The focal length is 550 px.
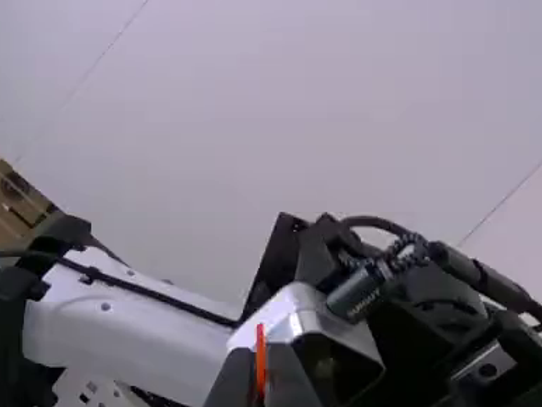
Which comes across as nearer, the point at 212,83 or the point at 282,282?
the point at 282,282

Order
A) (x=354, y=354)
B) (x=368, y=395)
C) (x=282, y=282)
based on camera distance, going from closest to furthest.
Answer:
(x=354, y=354)
(x=368, y=395)
(x=282, y=282)

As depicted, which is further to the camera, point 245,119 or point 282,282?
point 245,119

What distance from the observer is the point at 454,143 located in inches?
32.55

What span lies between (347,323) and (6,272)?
0.22m

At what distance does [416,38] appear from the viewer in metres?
0.79

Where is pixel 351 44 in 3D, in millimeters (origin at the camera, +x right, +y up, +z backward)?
(118, 233, -797)

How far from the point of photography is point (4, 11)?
795mm

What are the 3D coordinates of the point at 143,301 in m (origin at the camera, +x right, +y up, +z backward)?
(-0.076, -0.058, -0.331)

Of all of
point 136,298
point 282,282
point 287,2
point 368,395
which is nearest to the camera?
point 368,395

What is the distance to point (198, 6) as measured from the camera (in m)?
0.79

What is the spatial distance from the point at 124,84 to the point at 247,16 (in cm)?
21.1

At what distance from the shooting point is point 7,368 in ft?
1.07

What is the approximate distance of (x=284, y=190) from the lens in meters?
0.85

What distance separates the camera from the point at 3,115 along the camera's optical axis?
83.2 cm

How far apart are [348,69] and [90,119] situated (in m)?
0.40

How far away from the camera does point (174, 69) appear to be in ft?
2.66

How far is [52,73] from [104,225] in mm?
246

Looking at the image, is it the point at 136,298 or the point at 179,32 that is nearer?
the point at 136,298

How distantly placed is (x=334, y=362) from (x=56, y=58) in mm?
762

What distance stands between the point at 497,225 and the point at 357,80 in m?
0.30

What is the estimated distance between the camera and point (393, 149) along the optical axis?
2.725 ft

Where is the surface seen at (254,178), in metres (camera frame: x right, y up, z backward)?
(-0.025, 0.038, -0.845)
